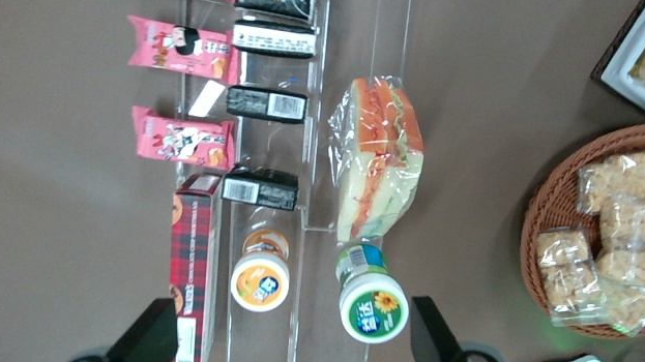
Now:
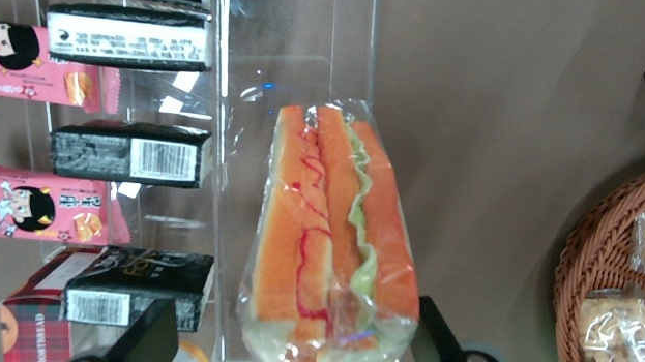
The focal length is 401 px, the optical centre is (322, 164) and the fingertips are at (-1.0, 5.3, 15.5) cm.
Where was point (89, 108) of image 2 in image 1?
[223, 80]
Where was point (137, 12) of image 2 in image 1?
[279, 25]
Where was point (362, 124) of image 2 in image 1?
[398, 89]
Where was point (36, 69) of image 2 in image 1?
[196, 55]
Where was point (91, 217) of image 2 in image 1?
[218, 150]
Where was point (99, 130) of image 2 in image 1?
[253, 88]
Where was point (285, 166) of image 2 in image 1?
[361, 103]
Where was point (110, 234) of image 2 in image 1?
[228, 162]
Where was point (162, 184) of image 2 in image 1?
[283, 120]
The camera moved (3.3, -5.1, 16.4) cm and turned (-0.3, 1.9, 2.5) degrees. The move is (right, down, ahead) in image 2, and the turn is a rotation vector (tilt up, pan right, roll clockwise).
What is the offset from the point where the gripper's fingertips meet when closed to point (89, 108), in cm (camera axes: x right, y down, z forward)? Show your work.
Match in image 1: (223, 80)
Lens distortion: small
Without the rotation = (223, 80) rotated by (0.3, -1.9, -2.5) degrees = (205, 82)
Shift in x = 205 − 89 = 116 px
Pixels from centre = 205 − 322 = -117 px
Depth = (focal length × move right − pixels from centre × move ahead) / shift = (401 × 3.3 − (-117) × 16.4) / 116 = (1323.3 − (-1918.8)) / 116 = 3242.1 / 116 = 27.9 cm
Right of the camera ≈ -16.4 cm
Down from the camera ≈ -3.9 cm
From the fingertips = (right, down, depth) − fingertips = (-16.4, -3.9, 27.9) − (-1.0, 5.3, 15.5) = (-15.4, -9.2, 12.4) cm
Between the fingers? no
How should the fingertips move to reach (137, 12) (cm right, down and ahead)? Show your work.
Match in image 1: (279, 25)
Lens distortion: small
Without the rotation = (279, 25) rotated by (0.3, -1.9, -2.5) degrees = (259, 24)
Shift in x = 259 − 137 = 122 px
Pixels from centre = 259 − 322 = -63 px
Depth = (focal length × move right − pixels from centre × move ahead) / shift = (401 × 3.3 − (-63) × 16.4) / 122 = (1323.3 − (-1033.2)) / 122 = 2356.5 / 122 = 19.3 cm
Right of the camera = (x − centre x) × depth / focal length = (137 − 322) × 19.3 / 401 = -8.9 cm
Down from the camera = (y − centre y) × depth / focal length = (12 − 164) × 19.3 / 401 = -7.3 cm
From the fingertips = (right, down, depth) − fingertips = (-8.9, -7.3, 19.3) − (-1.0, 5.3, 15.5) = (-7.9, -12.6, 3.8) cm
Between the fingers? no
